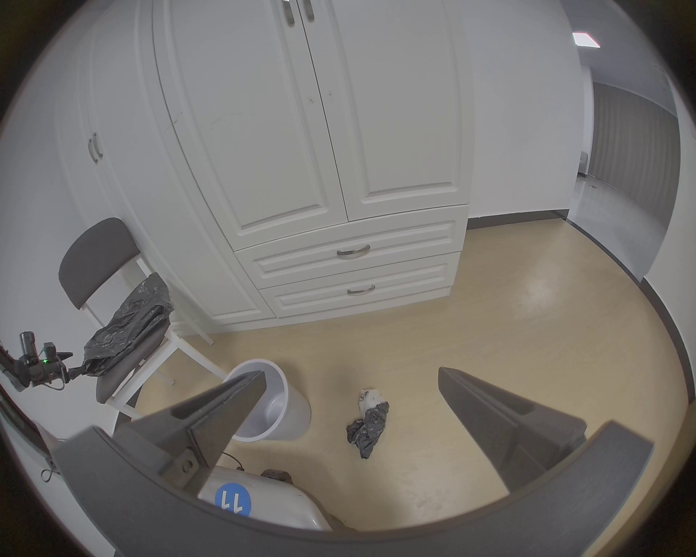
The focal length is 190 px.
Between the surface at (361, 402) and the surface at (414, 122), the one lying at greater depth is the surface at (361, 402).
The surface at (364, 412) appears at a camera distance of 19.4 inches.
The distance between the lens and the surface at (305, 350) is 29.9 inches.
Of the surface at (376, 226) and the surface at (506, 172), the one in front from the camera's view is the surface at (376, 226).
The surface at (346, 190) is at a depth of 19.1 inches.
The distance of the surface at (346, 190) from the surface at (414, 122) is about 10.1 inches.
